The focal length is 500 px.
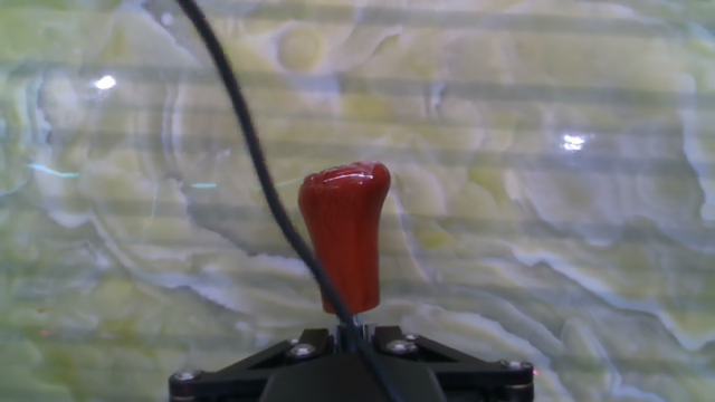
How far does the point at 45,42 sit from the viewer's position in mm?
303

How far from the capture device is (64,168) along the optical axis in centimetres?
30.7

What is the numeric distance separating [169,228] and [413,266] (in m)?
0.151

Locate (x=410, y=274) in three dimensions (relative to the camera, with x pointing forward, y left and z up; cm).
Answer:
(30.8, -3.0, -4.7)

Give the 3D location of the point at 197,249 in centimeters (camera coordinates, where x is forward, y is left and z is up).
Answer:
(30.9, 10.0, -3.2)

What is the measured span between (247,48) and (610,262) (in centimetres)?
25.3

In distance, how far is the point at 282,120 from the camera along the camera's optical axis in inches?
11.96

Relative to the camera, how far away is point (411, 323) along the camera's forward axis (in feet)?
1.017

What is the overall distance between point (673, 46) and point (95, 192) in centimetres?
35.5

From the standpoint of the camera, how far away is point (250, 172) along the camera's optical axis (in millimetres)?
306

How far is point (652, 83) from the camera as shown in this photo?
0.979ft

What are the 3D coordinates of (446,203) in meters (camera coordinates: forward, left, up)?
(0.305, -0.052, -0.004)

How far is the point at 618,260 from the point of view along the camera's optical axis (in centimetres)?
30.5

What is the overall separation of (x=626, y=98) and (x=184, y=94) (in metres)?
0.262

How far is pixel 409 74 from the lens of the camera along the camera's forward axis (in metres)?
0.301

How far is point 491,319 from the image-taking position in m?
0.309

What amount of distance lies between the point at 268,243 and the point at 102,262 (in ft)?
0.337

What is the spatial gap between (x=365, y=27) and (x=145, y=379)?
25.4cm
